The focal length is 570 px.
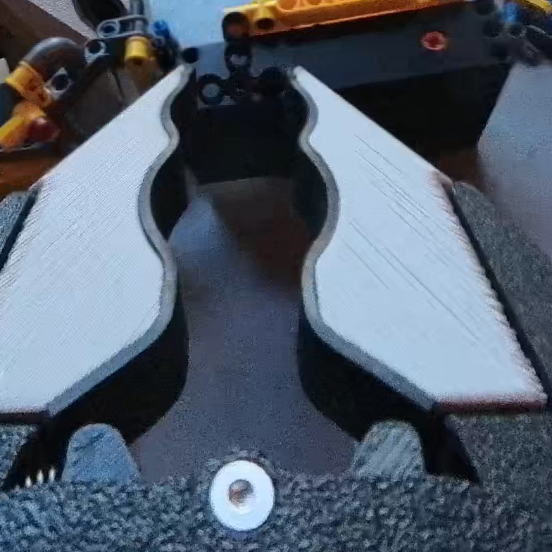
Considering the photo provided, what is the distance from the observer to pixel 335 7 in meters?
0.15

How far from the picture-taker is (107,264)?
0.08 meters

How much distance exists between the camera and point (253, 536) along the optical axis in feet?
0.20

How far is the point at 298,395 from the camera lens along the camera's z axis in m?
0.19
